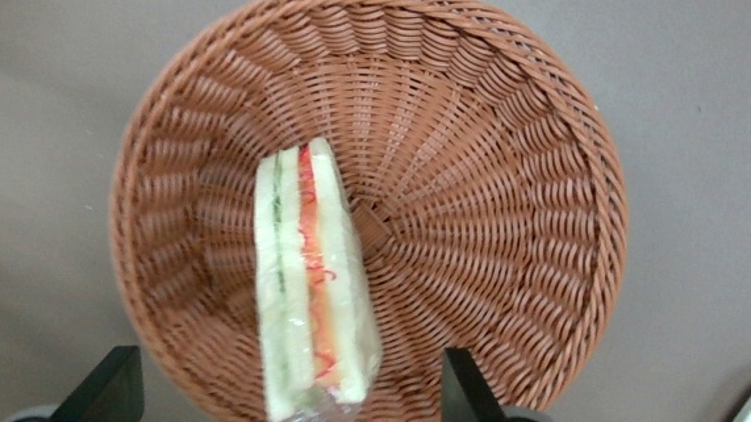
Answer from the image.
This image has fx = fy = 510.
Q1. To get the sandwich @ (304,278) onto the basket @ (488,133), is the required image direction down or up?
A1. Up.

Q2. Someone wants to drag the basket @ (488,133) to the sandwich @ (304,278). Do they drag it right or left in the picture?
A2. Left.

